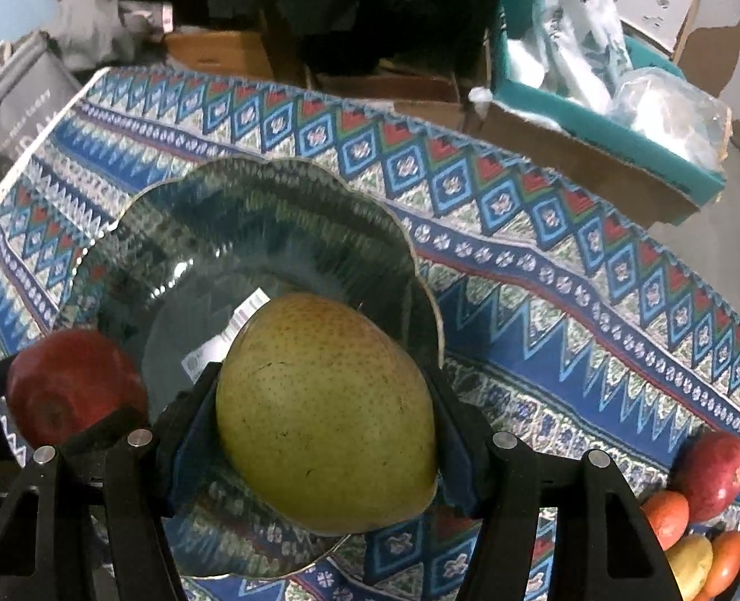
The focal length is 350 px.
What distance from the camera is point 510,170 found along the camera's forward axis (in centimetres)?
22.0

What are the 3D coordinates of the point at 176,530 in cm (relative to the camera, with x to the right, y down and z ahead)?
(-11.5, 14.9, 16.0)

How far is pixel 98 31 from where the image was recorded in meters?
0.387

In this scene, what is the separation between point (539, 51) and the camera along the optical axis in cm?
32.6

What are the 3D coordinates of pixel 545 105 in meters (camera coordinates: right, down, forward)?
(0.195, -0.201, 0.296)

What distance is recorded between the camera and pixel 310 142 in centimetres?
24.2

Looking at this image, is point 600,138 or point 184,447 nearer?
point 184,447

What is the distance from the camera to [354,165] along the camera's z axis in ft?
0.772

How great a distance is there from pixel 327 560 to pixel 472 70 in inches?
26.97

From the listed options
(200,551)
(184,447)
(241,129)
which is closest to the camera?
(184,447)

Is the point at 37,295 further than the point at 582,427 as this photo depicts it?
Yes

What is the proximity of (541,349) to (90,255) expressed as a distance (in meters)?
0.301

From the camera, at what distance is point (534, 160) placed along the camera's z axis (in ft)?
1.241

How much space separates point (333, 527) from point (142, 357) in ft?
0.638

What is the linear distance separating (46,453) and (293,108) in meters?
0.277

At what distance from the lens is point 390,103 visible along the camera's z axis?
538 mm

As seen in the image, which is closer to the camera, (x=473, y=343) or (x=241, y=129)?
(x=473, y=343)

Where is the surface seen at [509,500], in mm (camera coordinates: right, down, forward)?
(30, 41, 59)

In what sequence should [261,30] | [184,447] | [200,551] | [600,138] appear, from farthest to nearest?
[261,30], [600,138], [200,551], [184,447]

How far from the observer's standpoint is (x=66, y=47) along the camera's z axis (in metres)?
0.362

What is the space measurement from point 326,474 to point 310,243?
0.547 ft

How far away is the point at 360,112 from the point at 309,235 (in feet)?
0.356

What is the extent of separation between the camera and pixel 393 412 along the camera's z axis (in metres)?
0.083
